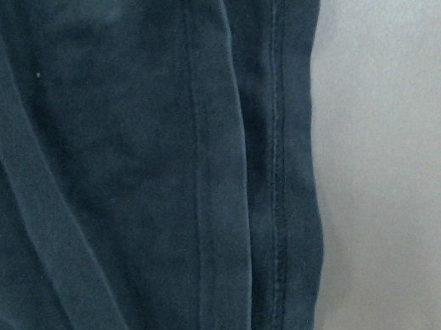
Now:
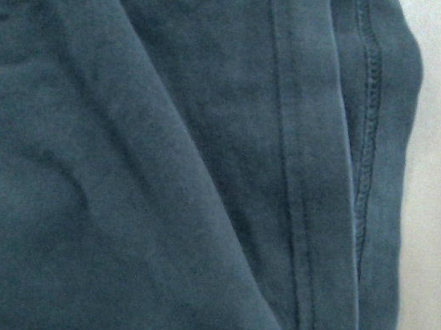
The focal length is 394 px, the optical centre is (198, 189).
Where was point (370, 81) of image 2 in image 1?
[276, 261]
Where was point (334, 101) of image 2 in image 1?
[241, 283]
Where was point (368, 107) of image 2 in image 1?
[276, 282]
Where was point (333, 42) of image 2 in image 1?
[244, 227]
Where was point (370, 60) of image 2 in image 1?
[277, 242]
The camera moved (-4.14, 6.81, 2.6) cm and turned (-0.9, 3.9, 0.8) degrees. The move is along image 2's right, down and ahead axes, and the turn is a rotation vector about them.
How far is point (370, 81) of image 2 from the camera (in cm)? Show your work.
Match in image 1: (276, 261)
Lens distortion: small
With the camera's turn undone = (276, 261) rotated by (0.9, -3.9, -0.8) degrees = (249, 253)
Disparity in y = 253 - 81 = 172 px
Pixels from centre = 253 - 189 = 64 px
Depth = (focal length * move down - pixels from centre * move ahead) / disparity = (394 * 6.81 - 64 * 2.6) / 172 = (2683.14 - 166.4) / 172 = 2516.74 / 172 = 14.6 cm
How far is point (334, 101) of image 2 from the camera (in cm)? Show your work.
Match in image 1: (241, 283)
Lens distortion: small
With the camera's turn undone = (241, 283) rotated by (0.9, -3.9, -0.8) degrees = (215, 276)
Disparity in y = 276 - 101 = 175 px
Pixels from centre = 276 - 189 = 87 px
Depth = (focal length * move down - pixels from centre * move ahead) / disparity = (394 * 6.81 - 87 * 2.6) / 175 = (2683.14 - 226.2) / 175 = 2456.94 / 175 = 14.0 cm
